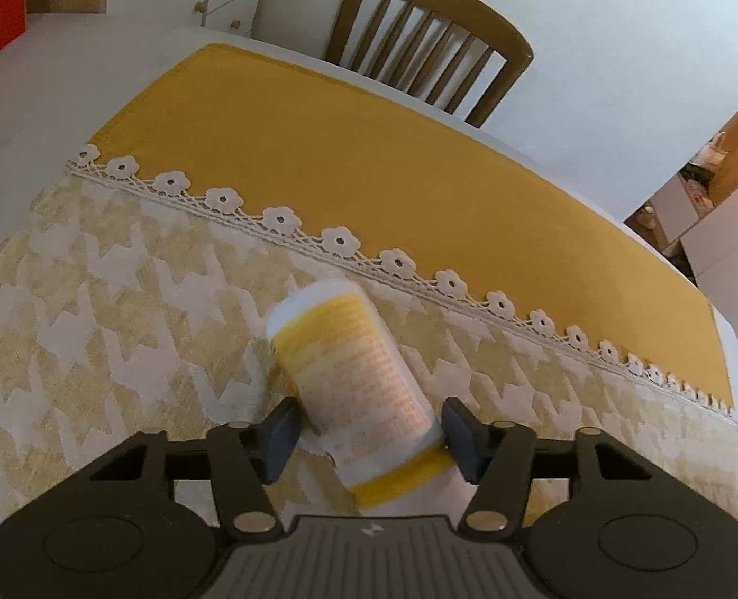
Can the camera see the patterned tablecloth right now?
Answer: Yes.
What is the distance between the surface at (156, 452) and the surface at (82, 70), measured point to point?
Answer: ~33 cm.
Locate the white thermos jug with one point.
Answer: I don't see the white thermos jug anywhere in the frame.
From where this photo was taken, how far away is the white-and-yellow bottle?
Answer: ~13 cm.
